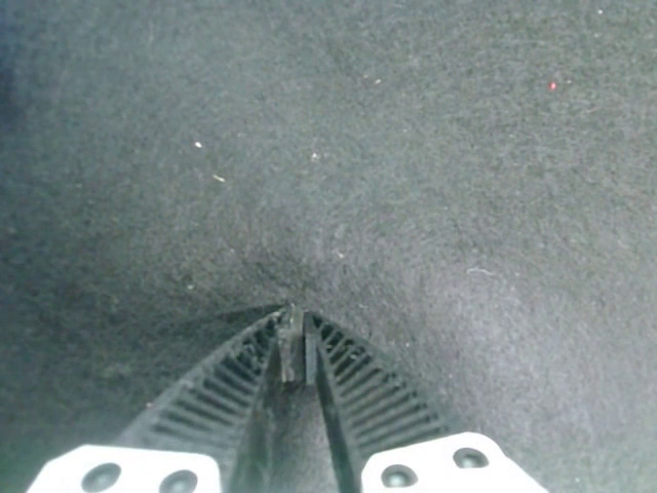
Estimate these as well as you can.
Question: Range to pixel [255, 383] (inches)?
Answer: The depth is 3.8 inches.

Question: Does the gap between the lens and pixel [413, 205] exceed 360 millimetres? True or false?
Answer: false

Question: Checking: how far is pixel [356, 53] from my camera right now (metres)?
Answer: Roughly 0.156 metres from the viewpoint.

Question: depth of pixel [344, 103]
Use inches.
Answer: Looks like 6.2 inches.

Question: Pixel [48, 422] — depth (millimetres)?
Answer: It's about 126 millimetres away.

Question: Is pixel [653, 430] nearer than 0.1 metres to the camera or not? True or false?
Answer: false

